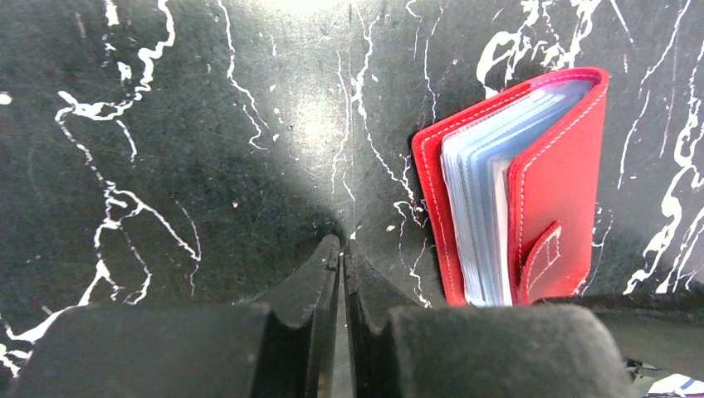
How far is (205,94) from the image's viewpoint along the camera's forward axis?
114 millimetres

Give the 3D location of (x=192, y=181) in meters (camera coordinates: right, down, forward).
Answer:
(-0.053, -0.007, 0.124)

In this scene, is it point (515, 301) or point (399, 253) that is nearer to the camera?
point (515, 301)

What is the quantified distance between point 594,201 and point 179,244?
172 millimetres

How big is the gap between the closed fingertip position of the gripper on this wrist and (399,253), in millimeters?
35

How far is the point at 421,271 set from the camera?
0.179 m

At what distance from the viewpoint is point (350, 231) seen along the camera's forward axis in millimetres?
154

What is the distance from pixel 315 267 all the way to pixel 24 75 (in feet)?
0.316

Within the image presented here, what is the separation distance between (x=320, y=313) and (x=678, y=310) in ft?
0.319

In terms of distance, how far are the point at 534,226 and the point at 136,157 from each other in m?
0.138

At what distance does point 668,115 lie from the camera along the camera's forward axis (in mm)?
188

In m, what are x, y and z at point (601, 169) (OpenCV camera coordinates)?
(0.137, -0.018, 0.189)

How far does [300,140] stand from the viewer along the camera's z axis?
0.130 meters

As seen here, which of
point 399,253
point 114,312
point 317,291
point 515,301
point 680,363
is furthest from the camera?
point 399,253

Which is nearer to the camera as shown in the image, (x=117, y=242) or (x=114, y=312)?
(x=114, y=312)

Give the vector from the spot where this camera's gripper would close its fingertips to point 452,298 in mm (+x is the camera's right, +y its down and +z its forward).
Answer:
(58, 32, 35)

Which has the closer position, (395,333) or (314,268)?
(395,333)

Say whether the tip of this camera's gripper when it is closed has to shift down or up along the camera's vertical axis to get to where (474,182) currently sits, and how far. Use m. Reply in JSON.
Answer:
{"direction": "up", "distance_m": 0.025}

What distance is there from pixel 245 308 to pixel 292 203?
0.336 feet

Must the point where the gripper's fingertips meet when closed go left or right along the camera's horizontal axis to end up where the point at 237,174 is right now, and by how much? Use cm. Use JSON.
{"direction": "left", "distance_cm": 3.6}

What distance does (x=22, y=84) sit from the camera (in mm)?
98

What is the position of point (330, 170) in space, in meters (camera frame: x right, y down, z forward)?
(-0.006, -0.012, 0.139)

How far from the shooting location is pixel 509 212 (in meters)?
0.122

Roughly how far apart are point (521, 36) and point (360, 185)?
0.087 m

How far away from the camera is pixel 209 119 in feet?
0.385

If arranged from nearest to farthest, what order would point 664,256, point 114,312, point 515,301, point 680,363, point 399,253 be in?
point 114,312
point 680,363
point 515,301
point 399,253
point 664,256

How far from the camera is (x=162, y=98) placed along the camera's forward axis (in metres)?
0.110
